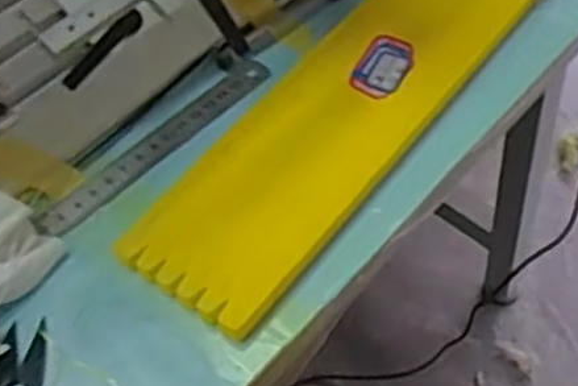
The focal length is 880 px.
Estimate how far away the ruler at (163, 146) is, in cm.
48.5
